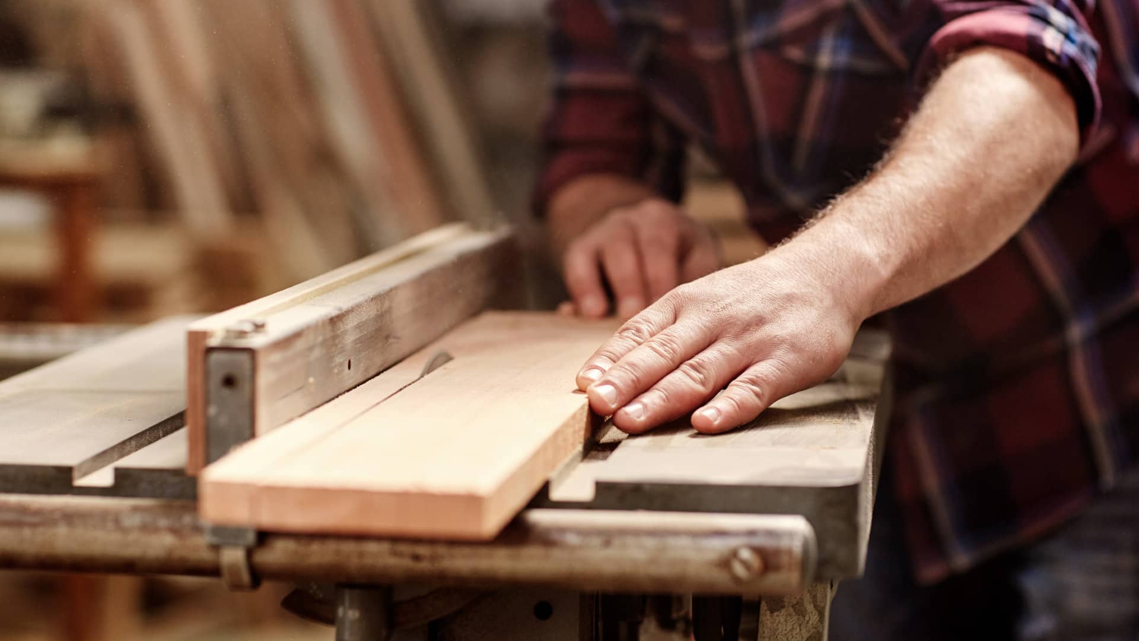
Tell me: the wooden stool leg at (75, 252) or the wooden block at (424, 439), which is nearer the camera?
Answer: Going with the wooden block.
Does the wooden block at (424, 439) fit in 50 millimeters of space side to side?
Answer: No
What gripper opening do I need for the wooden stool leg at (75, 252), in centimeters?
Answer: That'd be about 5.1 centimeters.
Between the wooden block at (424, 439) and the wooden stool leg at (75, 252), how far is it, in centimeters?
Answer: Close to 183.4 centimeters.
